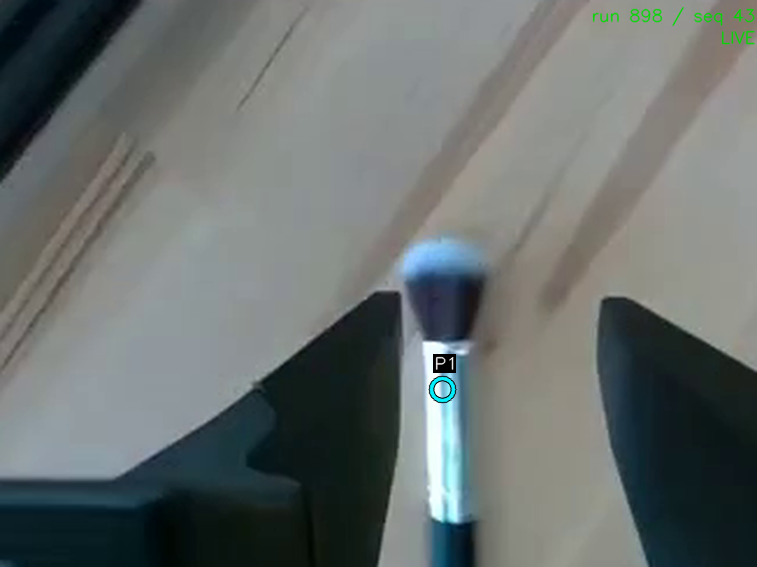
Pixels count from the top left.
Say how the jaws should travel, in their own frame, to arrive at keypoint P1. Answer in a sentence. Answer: Expressed in the hand's own frame, the displacement to keypoint P1 is 11 mm left, 52 mm down and 64 mm forward.
